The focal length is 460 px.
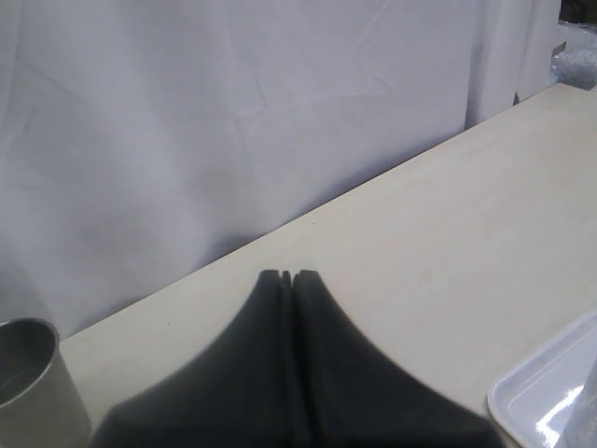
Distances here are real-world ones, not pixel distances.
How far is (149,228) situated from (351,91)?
0.342 meters

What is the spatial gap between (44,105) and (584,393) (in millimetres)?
569

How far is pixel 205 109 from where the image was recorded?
538mm

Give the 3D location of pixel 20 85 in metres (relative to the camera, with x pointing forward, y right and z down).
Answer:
(0.414, -0.247, -0.105)

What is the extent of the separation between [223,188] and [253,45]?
0.182 metres

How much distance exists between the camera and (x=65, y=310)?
0.535 metres

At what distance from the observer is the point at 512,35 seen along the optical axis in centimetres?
83.5

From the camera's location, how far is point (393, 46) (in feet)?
2.249

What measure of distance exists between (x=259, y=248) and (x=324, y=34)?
0.981 ft

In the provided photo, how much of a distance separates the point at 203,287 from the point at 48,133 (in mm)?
256

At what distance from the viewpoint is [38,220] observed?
473 millimetres

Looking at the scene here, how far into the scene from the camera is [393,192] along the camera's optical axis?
719mm

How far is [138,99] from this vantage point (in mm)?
484

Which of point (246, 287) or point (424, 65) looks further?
point (424, 65)

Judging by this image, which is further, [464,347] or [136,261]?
[136,261]

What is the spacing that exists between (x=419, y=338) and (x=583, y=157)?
18.47 inches

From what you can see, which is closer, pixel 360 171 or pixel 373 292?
pixel 373 292

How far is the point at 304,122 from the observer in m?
0.642

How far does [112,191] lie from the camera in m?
0.508

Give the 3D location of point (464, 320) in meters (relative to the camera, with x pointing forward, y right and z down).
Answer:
(0.510, 0.184, 0.130)

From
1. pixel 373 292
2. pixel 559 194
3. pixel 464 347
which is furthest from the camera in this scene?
pixel 559 194

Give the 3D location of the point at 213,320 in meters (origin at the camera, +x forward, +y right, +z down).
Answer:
(0.545, -0.099, 0.139)

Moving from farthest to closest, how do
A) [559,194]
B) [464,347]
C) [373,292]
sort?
[559,194] > [373,292] > [464,347]
